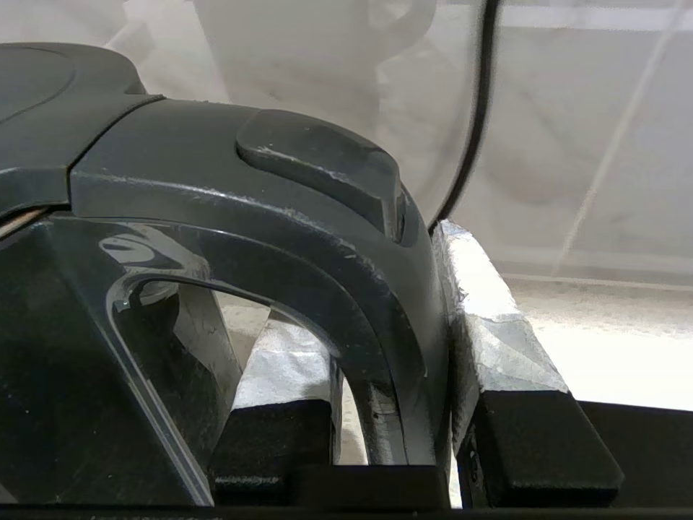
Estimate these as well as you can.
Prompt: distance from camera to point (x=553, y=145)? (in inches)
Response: Estimated at 10.1 inches.

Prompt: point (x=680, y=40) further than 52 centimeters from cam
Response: nope

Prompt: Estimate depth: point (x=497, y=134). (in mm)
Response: Maybe 254 millimeters.

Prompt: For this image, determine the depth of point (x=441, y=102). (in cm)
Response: It's roughly 24.5 centimeters from the lens.

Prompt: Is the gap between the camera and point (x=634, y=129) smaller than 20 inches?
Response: yep

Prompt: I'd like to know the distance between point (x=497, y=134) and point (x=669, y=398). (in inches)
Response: Around 8.5 inches, point to point.

